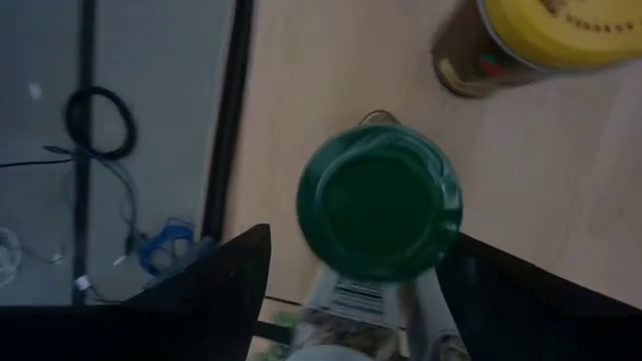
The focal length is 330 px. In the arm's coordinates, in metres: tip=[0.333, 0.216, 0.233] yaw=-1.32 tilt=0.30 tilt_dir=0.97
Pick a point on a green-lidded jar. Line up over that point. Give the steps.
Green-lidded jar: at (378, 201)
Where the gripper would land: (353, 240)
Gap right in the image ≈ 0.009 m
Gap up in the image ≈ 0.019 m
Image right, in the arm's axes = (cos(yaw), sin(yaw)) = (cos(-1.32), sin(-1.32)) = (0.248, -0.969)
Image up, in the arm's axes = (-sin(yaw), cos(yaw)) = (0.969, 0.248)
Move = gap right × image right + gap up × image up = 0.009 × (0.248, -0.969) + 0.019 × (0.969, 0.248) = (0.021, -0.004) m
Goal = tip + move = (0.333, 0.216) + (0.021, -0.004) = (0.354, 0.212) m
Length of the move = √(0.021² + (-0.004)²) = 0.021 m
Lined up to begin with (within 0.02 m)? 0.021 ≥ 0.02, so no
